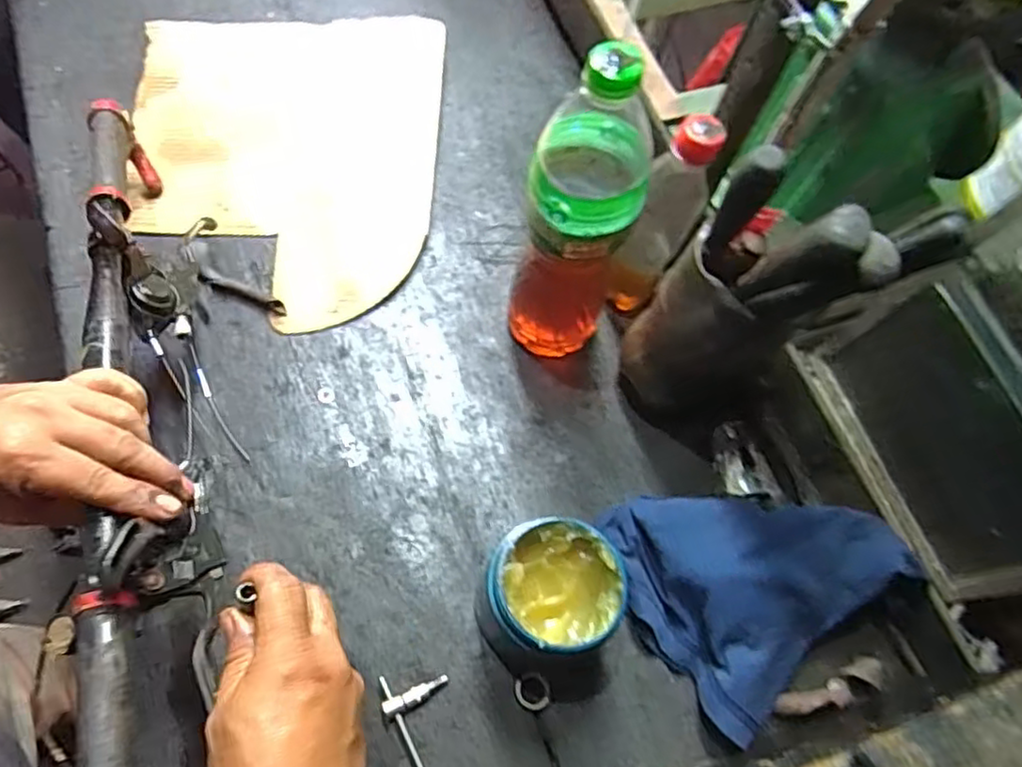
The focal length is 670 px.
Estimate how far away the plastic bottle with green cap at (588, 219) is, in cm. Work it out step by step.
Opposite edges: (608, 40), (563, 358)
Physical size ≈ 23.7 cm
Size in the image = √((608 − 563)² + (358 − 40)²) = 321 px
Distance = focal length × physical size / size in the image = 670 × 23.7 / 321 = 49.5 cm
